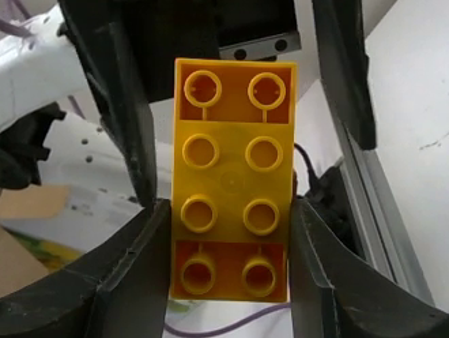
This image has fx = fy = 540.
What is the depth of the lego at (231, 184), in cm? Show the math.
Physical size ≈ 6.1 cm
Endpoints: (228, 300), (236, 62)
Size in the image = √((236 − 228)² + (300 − 62)²) = 238 px
Distance from the camera = focal length × physical size / size in the image = 540 × 6.1 / 238 = 13.8 cm
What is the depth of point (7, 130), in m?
0.494
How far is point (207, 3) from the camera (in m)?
0.232
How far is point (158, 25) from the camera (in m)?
0.235
